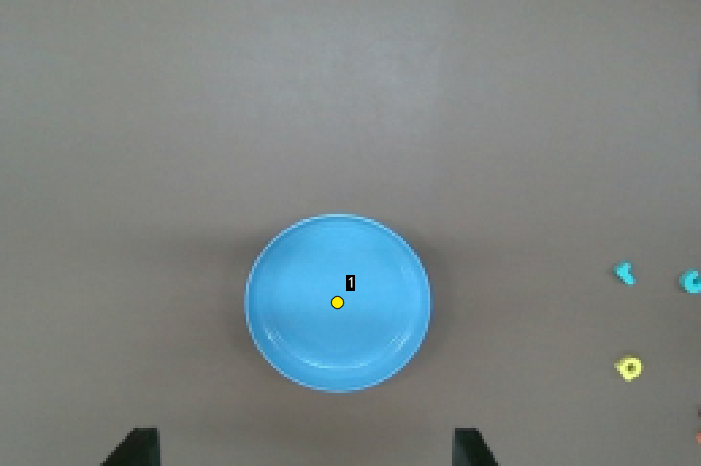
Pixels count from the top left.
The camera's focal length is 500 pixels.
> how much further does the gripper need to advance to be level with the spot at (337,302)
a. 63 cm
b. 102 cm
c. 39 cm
c.
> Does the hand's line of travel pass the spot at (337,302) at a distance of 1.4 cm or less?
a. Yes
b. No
b.
